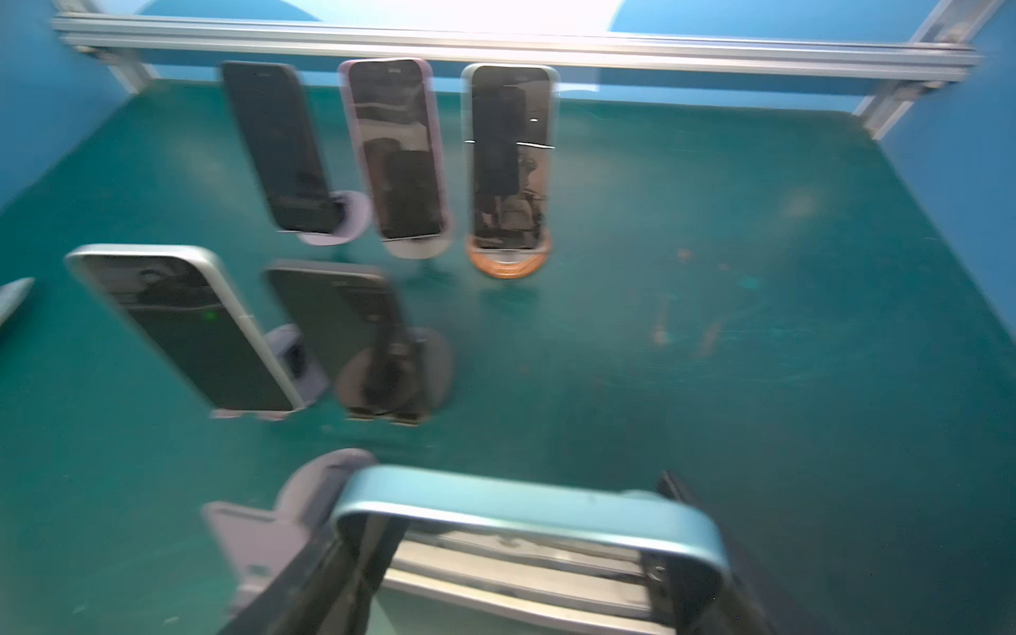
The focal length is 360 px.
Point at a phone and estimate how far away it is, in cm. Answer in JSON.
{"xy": [164, 285], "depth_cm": 19.7}
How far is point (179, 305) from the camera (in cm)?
20.7
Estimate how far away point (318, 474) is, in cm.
28.2
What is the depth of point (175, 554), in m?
0.258
